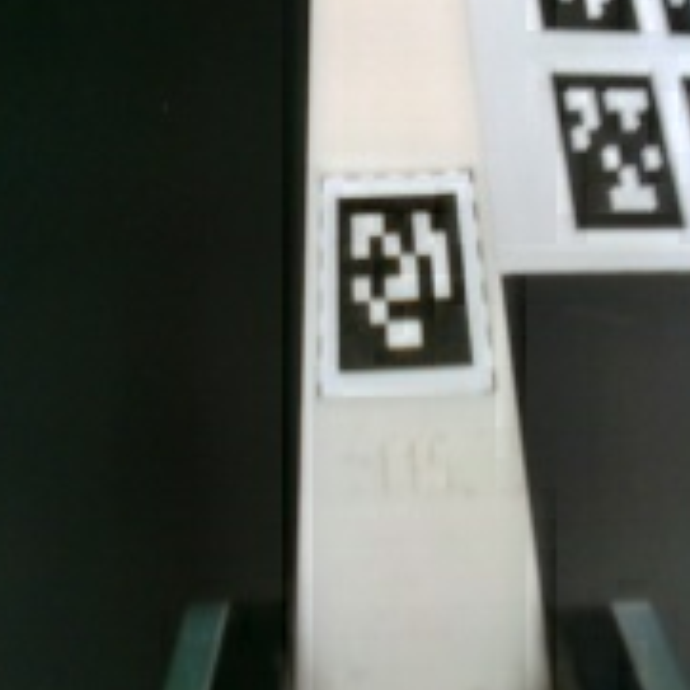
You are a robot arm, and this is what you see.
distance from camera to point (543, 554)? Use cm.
Approx. 20 centimetres.
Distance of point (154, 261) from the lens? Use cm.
Approx. 23 centimetres.
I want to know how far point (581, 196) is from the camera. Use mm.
Approx. 241 millimetres.
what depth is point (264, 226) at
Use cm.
Approx. 23 centimetres.
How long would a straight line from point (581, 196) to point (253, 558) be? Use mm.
Approx. 152 millimetres.
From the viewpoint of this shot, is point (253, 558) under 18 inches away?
Yes.
